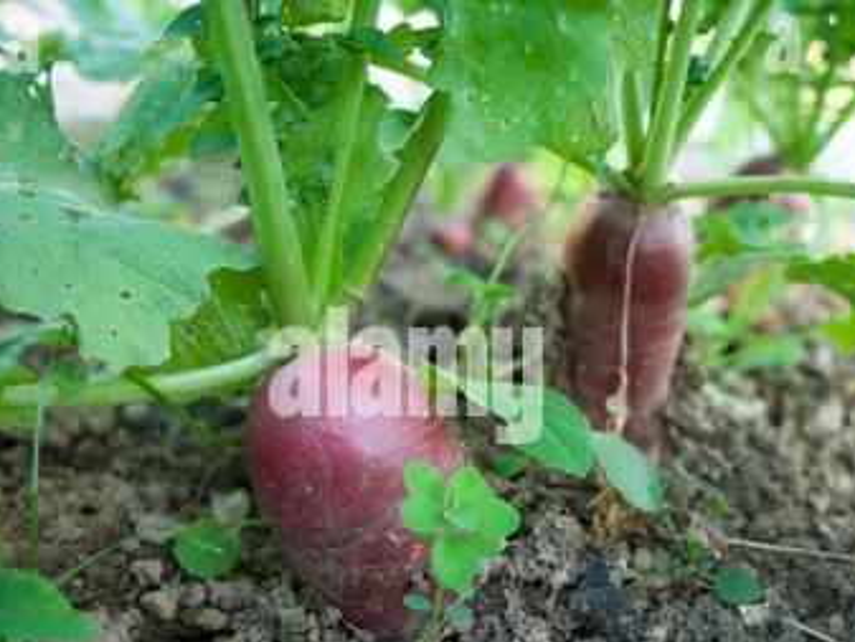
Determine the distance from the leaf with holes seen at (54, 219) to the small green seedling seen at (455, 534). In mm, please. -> 106
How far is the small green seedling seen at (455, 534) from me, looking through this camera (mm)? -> 320
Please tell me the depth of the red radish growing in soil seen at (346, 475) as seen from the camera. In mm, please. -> 342
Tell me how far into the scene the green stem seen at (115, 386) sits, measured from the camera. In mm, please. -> 350
